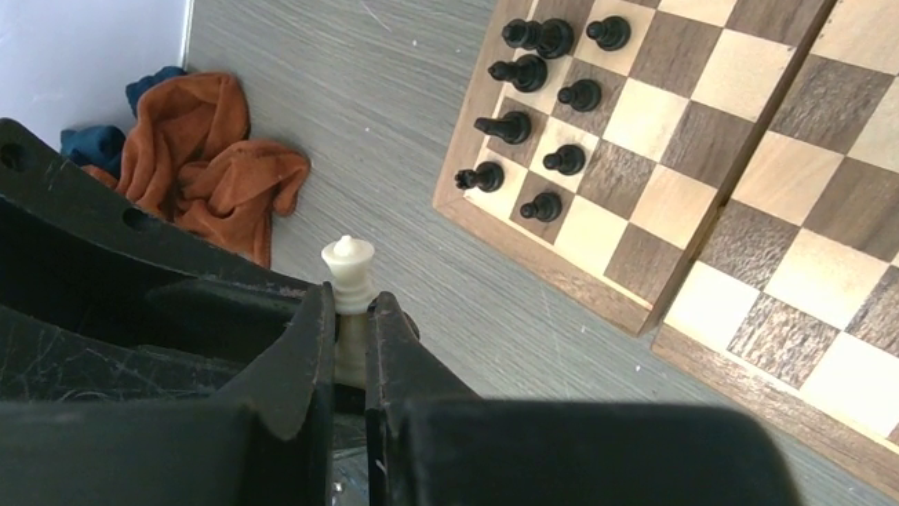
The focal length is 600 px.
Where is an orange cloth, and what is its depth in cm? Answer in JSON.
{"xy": [213, 181], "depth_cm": 50.7}
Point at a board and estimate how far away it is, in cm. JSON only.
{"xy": [728, 6], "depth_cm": 24.2}
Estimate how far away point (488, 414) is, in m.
0.03
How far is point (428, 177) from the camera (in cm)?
40.4
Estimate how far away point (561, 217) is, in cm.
31.0
